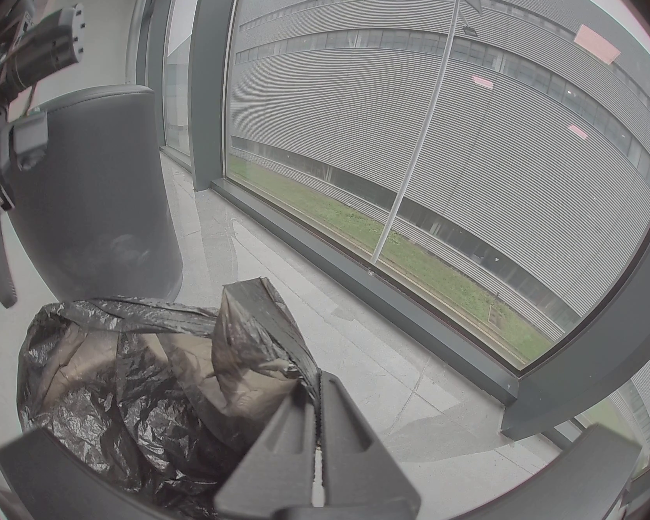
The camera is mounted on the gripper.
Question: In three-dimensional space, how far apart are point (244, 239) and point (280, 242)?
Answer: Around 121 mm.

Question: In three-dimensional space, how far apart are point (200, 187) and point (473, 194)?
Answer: Around 1062 mm.

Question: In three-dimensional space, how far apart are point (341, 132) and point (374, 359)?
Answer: Around 539 mm.

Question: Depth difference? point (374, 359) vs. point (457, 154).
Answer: Around 75 mm.

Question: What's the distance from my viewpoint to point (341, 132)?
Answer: Around 462 mm.

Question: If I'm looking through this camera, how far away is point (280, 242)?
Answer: Around 649 mm.

